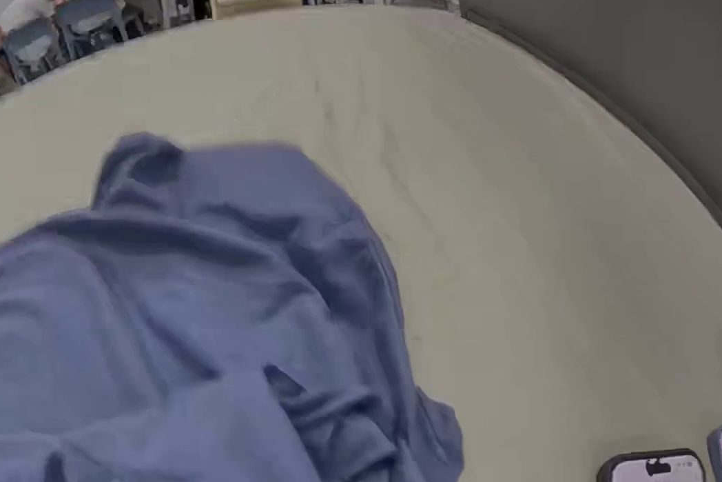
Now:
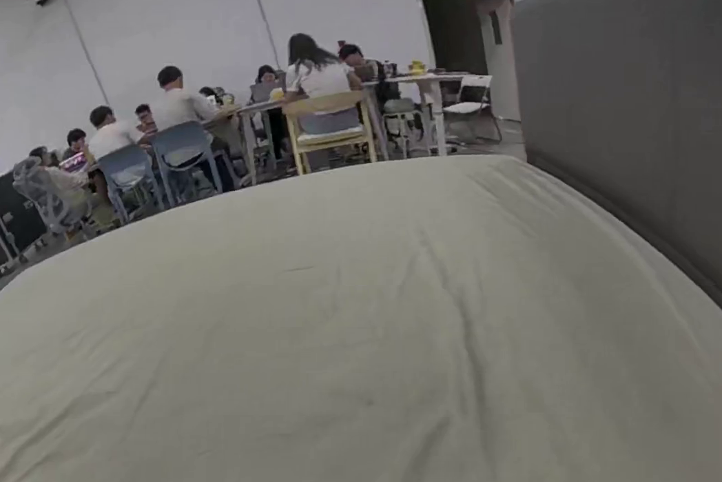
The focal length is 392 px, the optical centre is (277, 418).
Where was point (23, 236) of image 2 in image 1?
out of view
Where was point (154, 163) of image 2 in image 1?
[61, 35]
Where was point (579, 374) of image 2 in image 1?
[473, 183]
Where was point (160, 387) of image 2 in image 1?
out of view
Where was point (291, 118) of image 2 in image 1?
out of view
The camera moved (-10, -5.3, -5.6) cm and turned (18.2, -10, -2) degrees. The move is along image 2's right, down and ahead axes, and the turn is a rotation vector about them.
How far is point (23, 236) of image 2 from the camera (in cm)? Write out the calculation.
Same point in image 1: out of view, so can't triangulate
Depth by eye ≈ 437.2 cm
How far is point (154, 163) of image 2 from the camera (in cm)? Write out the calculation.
Same point in image 1: (61, 35)
Lens distortion: too large to triangulate
Depth by eye ≈ 279.4 cm
